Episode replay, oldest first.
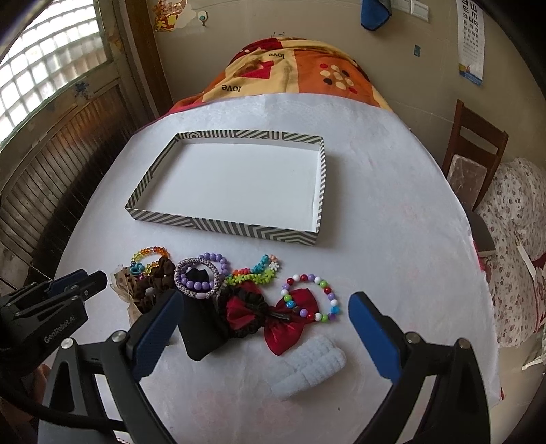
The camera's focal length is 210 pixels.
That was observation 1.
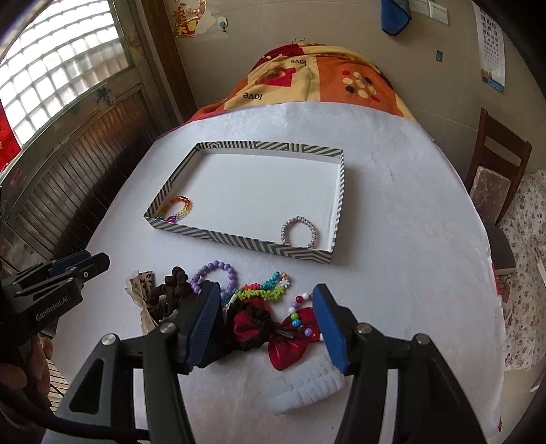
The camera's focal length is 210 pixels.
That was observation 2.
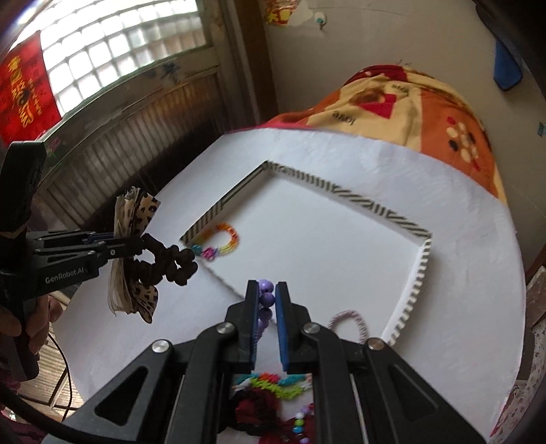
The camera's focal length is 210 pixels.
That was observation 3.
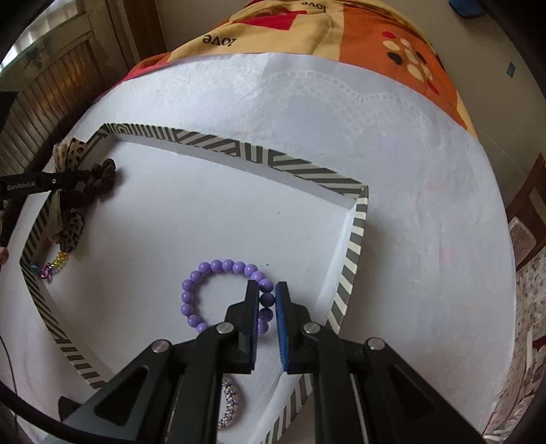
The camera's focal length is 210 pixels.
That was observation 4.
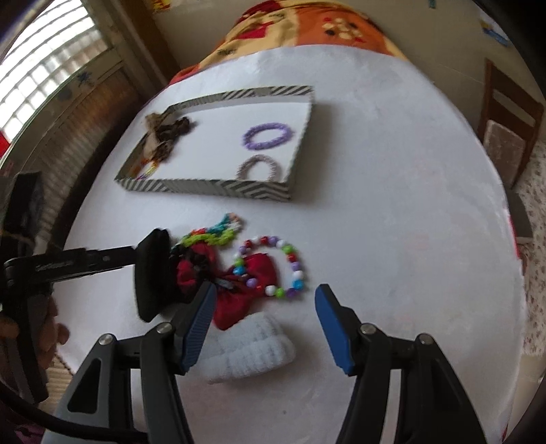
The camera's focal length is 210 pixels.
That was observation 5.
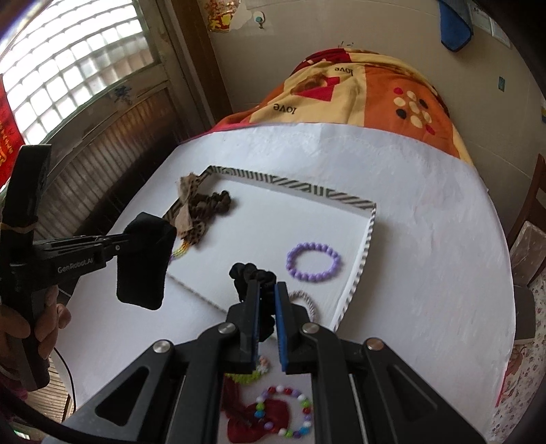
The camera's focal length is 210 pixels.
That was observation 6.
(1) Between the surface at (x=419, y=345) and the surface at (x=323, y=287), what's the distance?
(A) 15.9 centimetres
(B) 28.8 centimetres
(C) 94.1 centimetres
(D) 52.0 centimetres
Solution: (A)
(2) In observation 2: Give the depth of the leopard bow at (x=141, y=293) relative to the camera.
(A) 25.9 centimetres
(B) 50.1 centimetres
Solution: (A)
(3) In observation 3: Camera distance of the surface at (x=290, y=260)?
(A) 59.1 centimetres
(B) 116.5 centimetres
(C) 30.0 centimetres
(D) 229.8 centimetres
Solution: (C)
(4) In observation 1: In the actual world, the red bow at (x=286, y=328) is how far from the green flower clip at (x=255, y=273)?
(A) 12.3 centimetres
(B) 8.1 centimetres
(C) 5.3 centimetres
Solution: (B)
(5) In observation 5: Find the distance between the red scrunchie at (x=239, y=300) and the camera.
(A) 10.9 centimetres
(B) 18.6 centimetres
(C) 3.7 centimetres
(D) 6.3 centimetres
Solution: (B)
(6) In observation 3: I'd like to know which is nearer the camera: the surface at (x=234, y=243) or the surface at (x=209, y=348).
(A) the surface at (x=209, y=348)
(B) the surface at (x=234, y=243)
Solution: (A)
